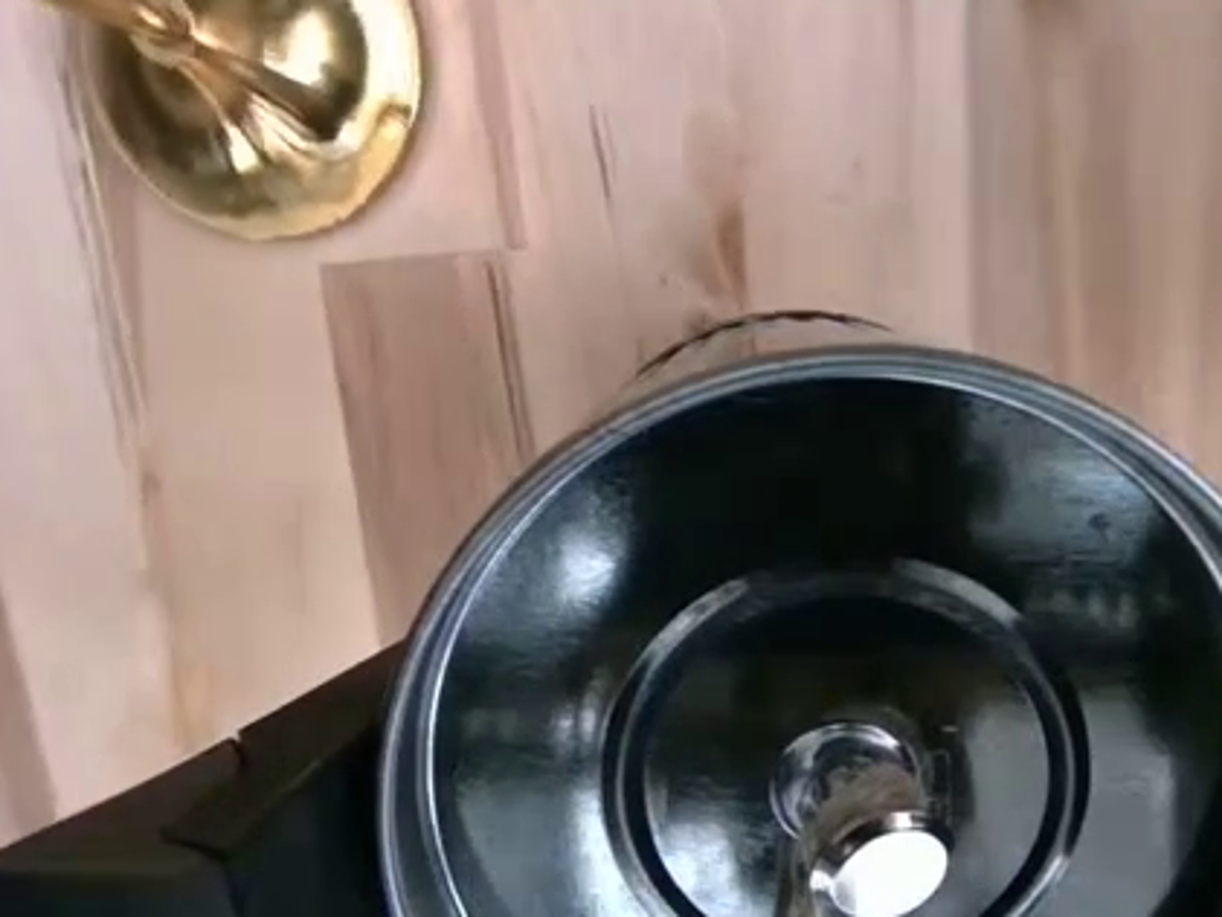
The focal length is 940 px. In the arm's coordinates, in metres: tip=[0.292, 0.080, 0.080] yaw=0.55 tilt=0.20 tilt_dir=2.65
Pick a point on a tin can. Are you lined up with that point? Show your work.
Tin can: at (851, 724)
Going straight down, the gripper lands at: (838, 648)
Error right in the picture ≈ 0.001 m
Error up in the picture ≈ 0.004 m
Picture right, in the arm's axes = (cos(yaw), sin(yaw)) = (cos(0.55), sin(0.55)) = (0.853, 0.523)
Picture up, in the arm's axes = (-sin(yaw), cos(yaw)) = (-0.523, 0.853)
Move = error right × picture right + error up × picture up = 0.001 × (0.853, 0.523) + 0.004 × (-0.523, 0.853) = (-0.001, 0.004) m
Goal = tip + move = (0.292, 0.080) + (-0.001, 0.004) = (0.291, 0.084) m
Length of the move = √((-0.001)² + 0.004²) = 0.004 m
Lined up (within 0.02 m)? 0.004 < 0.02, so yes
